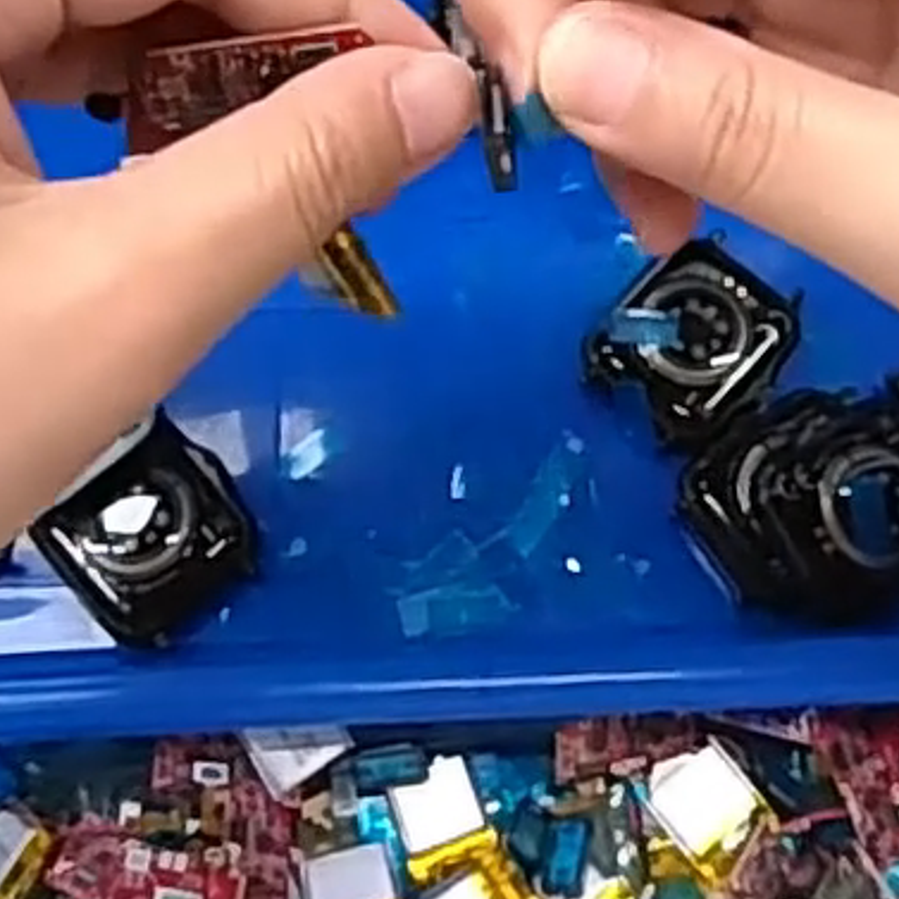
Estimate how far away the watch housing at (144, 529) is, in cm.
30.0
